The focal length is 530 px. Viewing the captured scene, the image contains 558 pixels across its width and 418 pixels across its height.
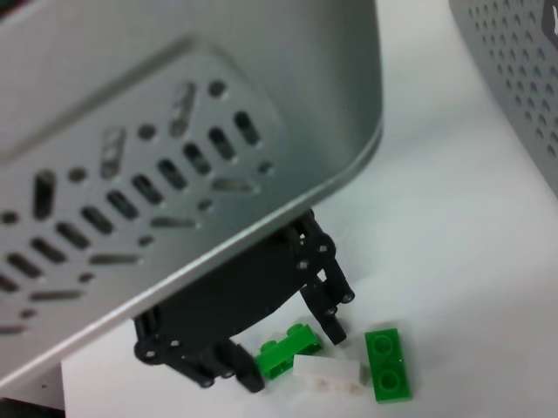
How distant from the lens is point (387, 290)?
0.861 ft

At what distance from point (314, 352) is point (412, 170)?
11.0 cm

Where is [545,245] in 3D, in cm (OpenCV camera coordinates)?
(12.2, 1.6, 24.9)

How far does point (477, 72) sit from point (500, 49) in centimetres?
5.7

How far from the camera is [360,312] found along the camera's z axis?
10.31 inches

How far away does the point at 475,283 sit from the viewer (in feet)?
0.825

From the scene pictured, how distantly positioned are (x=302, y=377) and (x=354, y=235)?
0.078m

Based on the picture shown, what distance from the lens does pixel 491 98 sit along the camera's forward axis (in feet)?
0.955

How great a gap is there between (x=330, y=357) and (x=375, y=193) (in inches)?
3.56

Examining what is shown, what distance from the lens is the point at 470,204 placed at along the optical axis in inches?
10.58

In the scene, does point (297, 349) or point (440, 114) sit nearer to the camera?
point (297, 349)

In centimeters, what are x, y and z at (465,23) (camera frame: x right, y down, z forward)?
(9.9, -10.3, 29.2)

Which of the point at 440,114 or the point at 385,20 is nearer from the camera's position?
the point at 440,114

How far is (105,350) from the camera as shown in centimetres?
29.6

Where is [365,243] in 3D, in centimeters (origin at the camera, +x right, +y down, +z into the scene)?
(4.3, 1.7, 27.7)

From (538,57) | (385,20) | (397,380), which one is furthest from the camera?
(385,20)

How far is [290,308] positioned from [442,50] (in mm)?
177

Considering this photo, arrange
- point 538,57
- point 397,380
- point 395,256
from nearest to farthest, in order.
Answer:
point 538,57
point 397,380
point 395,256

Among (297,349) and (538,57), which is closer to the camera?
(538,57)

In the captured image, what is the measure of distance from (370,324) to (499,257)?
0.225 feet

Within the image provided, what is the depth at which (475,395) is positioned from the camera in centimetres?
23.1

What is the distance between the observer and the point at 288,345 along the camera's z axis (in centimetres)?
25.2

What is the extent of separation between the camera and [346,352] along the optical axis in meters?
0.256
